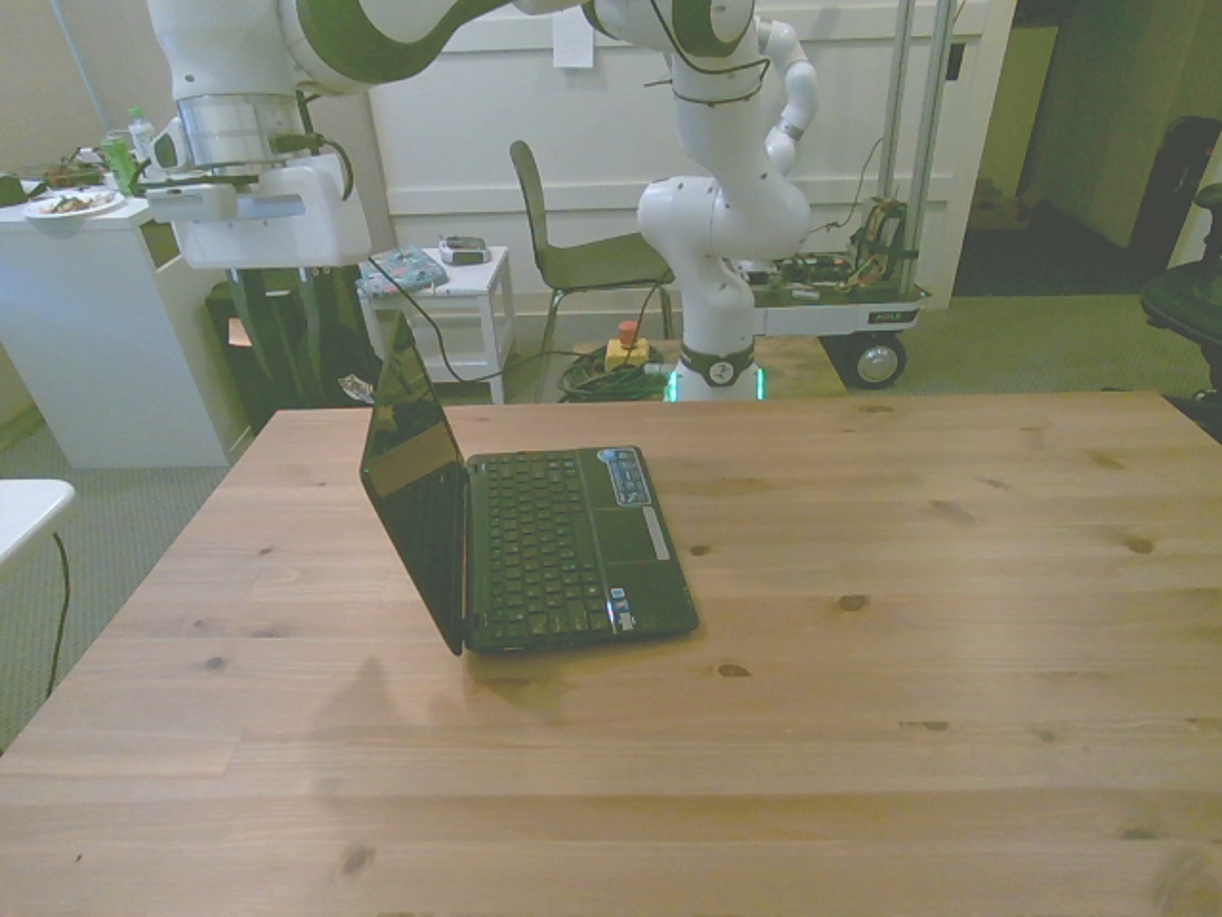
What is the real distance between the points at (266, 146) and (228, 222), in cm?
8.3
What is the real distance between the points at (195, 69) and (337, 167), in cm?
11.8
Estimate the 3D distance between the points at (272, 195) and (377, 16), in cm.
15.8
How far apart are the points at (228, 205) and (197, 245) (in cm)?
5.9
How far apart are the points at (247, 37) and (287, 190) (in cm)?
10.7
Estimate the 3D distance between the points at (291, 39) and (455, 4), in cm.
12.9
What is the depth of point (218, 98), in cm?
54.4
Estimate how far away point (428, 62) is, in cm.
56.2
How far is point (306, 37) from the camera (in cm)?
54.4
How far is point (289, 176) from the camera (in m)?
0.56
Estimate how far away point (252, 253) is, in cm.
60.9
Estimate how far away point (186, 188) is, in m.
0.61
